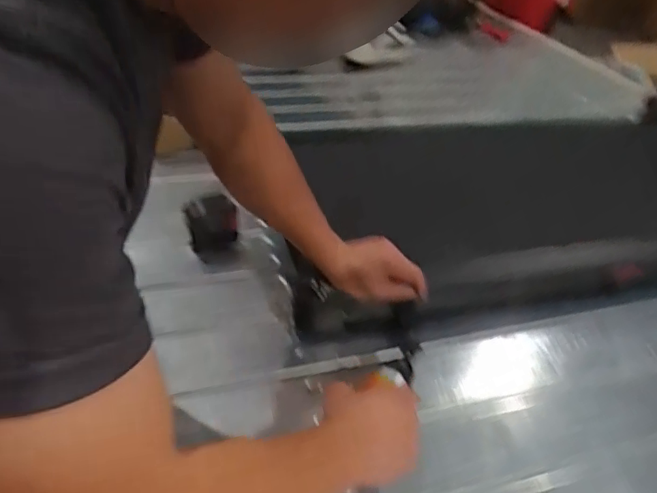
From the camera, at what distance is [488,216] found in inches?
50.55

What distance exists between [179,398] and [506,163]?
0.90 metres

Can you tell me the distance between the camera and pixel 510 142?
1.22 m

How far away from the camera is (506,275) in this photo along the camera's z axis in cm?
84.5

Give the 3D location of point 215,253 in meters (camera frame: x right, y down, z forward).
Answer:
(-0.183, 0.012, 0.884)

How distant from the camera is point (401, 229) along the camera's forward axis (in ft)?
4.16

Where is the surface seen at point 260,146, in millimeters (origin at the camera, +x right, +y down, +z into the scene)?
(-77, -113, 618)

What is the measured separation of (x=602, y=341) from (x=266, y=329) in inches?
19.18

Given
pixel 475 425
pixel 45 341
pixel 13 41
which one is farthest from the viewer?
pixel 475 425

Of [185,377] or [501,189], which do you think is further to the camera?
[501,189]

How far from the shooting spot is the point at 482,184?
1.26 meters

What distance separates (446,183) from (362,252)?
1.913ft

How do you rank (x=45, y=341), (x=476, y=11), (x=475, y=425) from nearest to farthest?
(x=45, y=341) → (x=475, y=425) → (x=476, y=11)

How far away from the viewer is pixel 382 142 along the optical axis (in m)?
1.15

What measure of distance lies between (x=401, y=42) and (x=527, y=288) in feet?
4.53

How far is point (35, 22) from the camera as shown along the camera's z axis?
20.6 cm

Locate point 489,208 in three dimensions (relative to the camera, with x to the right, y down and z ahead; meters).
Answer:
(0.376, -0.089, 1.279)

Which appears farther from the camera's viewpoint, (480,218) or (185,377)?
(480,218)

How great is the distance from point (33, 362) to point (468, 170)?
1120 mm

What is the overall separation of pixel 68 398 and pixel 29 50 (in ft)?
0.48

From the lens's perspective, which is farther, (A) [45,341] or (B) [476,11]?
(B) [476,11]

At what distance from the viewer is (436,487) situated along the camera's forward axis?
0.58 meters

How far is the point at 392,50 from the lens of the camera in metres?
1.95
